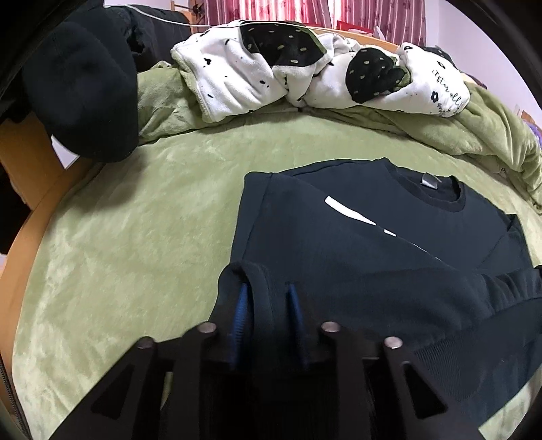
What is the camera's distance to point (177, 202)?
24.0cm

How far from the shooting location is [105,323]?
0.14m

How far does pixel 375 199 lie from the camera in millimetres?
217

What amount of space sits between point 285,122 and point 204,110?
0.16 metres

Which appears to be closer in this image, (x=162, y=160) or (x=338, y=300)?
(x=338, y=300)

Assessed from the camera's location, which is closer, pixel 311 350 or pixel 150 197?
pixel 311 350

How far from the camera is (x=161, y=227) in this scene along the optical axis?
215 mm

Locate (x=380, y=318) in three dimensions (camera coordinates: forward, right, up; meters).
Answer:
(0.131, 0.084, -0.062)

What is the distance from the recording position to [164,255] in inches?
7.56

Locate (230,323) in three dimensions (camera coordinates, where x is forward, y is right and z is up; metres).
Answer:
(0.082, -0.016, -0.037)

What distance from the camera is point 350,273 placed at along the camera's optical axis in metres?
0.15

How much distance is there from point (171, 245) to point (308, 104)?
411mm

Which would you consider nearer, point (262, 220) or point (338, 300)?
point (338, 300)

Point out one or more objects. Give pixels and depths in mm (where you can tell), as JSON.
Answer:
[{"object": "black garment", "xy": [81, 91]}, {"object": "green bed cover", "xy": [136, 220], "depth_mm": 224}, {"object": "dark navy sweatshirt", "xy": [339, 230], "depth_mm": 177}]

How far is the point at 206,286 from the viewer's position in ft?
0.56

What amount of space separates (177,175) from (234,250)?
0.584ft

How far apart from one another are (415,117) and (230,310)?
1.668 ft

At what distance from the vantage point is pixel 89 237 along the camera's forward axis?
0.21 metres
